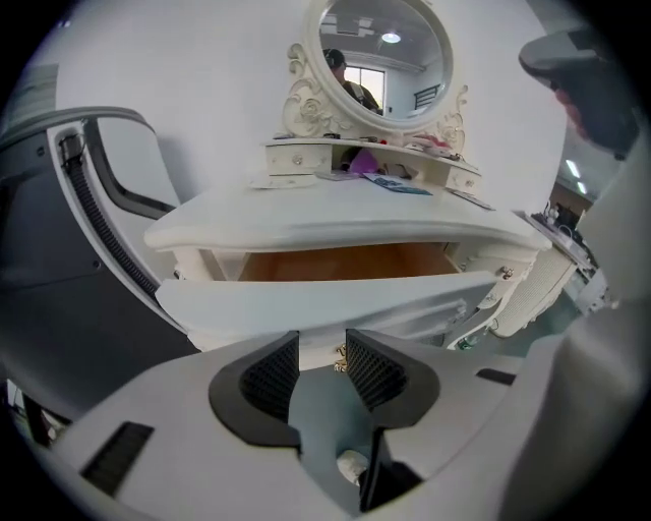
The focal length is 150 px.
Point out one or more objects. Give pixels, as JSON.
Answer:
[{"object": "small drawer knob", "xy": [341, 357]}]

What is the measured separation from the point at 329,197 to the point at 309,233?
0.094 m

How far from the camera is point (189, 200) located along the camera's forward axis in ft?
0.758

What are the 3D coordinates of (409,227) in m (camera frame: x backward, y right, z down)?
(-0.160, 0.096, -0.036)

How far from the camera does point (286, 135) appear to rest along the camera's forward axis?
330 mm

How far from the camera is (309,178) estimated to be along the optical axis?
320 mm

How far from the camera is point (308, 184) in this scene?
0.273m

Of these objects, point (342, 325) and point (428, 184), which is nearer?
point (342, 325)

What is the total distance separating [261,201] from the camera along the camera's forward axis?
0.653ft

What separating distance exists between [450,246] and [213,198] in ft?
1.337

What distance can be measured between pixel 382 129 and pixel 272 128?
0.341 m

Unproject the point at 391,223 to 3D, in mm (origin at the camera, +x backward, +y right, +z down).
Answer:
(-158, 72, -39)

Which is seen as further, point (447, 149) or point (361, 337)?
point (447, 149)

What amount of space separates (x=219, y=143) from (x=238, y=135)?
3.01 inches

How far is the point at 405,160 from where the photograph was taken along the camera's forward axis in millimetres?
403

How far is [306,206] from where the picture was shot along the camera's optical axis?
0.186 metres

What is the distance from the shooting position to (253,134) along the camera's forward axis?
0.378 m

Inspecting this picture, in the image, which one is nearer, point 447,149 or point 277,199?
point 277,199
